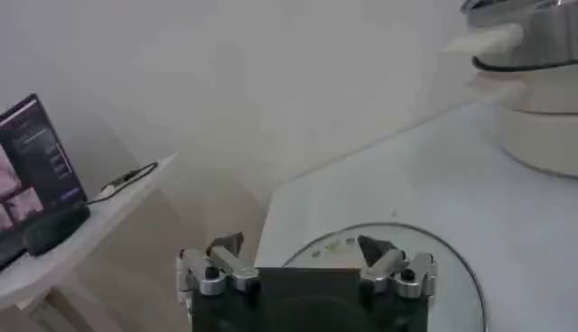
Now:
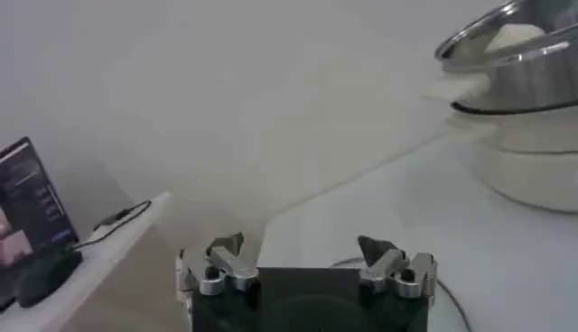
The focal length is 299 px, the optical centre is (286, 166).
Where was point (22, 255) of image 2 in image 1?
[33, 213]
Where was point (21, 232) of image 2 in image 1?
[31, 189]
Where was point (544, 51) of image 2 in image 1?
out of view
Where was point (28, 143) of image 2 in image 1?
[36, 101]
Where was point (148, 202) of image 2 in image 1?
[154, 164]
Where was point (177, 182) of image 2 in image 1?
[184, 147]
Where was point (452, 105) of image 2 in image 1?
[477, 64]
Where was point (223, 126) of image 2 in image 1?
[232, 90]
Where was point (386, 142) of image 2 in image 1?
[400, 112]
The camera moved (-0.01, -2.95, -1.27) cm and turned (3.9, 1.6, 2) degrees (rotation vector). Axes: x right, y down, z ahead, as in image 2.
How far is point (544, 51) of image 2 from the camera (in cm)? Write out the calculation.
Match in image 1: out of view, so can't triangulate
Depth ≈ 27.7 cm
